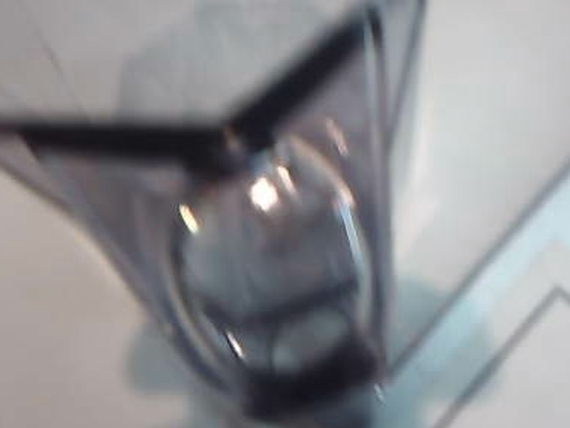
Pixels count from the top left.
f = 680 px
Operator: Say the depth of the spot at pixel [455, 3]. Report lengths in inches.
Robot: ~8.0 inches
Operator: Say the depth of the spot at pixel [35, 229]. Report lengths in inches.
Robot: ~7.7 inches
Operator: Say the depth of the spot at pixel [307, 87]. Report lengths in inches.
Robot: ~7.8 inches
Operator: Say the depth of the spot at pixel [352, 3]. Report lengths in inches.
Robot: ~8.2 inches
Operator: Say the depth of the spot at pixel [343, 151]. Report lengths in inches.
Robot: ~7.4 inches
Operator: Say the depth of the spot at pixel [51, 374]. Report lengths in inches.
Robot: ~7.0 inches
